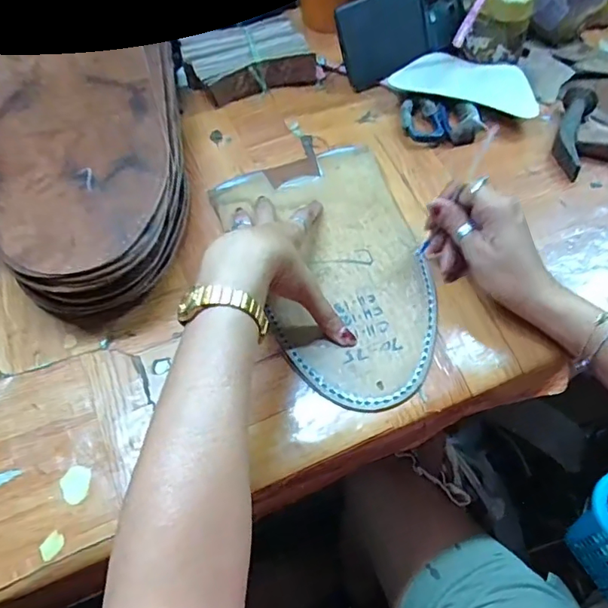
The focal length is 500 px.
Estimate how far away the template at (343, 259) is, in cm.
46.3
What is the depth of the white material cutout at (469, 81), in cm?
56.0
